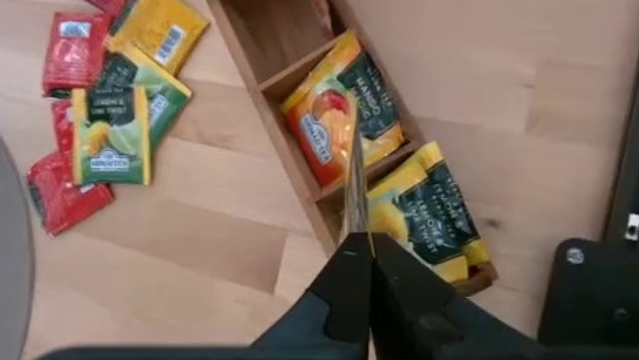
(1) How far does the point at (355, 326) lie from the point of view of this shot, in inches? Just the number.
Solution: 2.4
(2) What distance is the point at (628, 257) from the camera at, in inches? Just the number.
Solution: 9.0
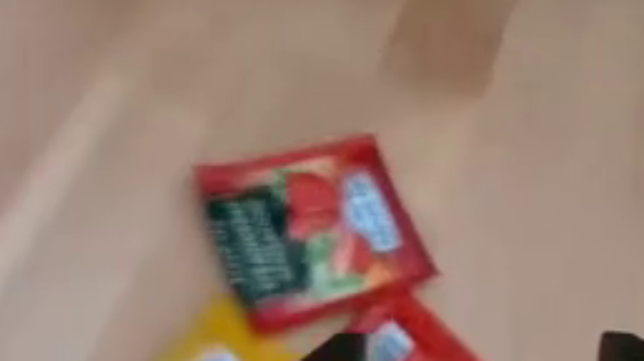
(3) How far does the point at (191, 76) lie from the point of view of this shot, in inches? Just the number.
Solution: 12.4
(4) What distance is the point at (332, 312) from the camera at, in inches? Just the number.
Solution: 11.1
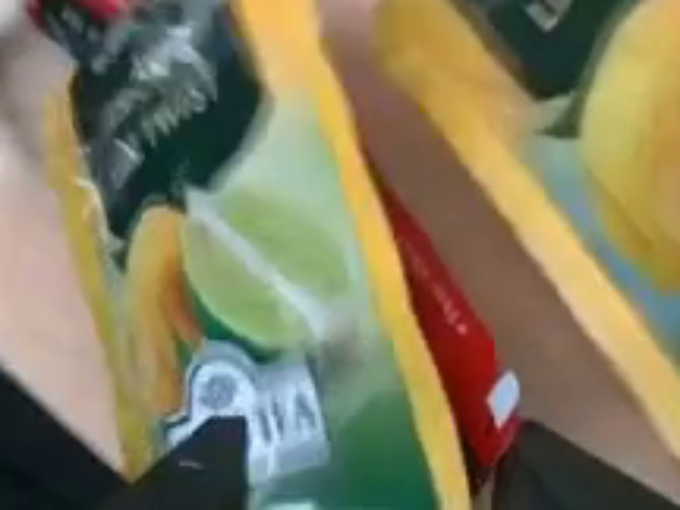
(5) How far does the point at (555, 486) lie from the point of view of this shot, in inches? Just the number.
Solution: 3.5
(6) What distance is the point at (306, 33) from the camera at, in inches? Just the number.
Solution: 4.7
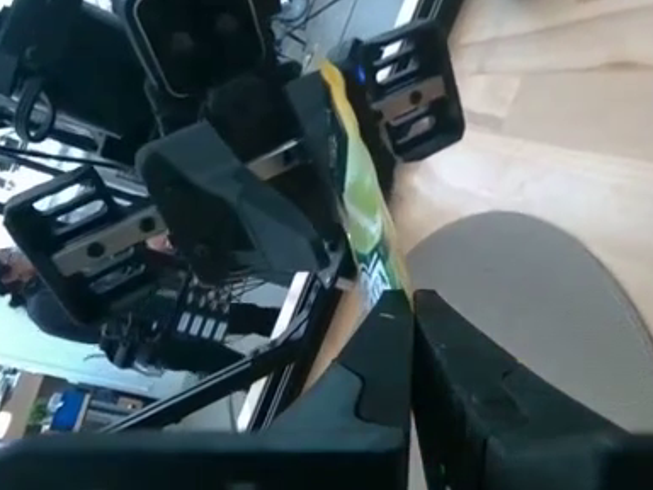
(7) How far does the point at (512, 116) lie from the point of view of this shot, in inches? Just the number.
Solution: 14.9
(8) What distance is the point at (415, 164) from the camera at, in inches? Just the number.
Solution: 19.9
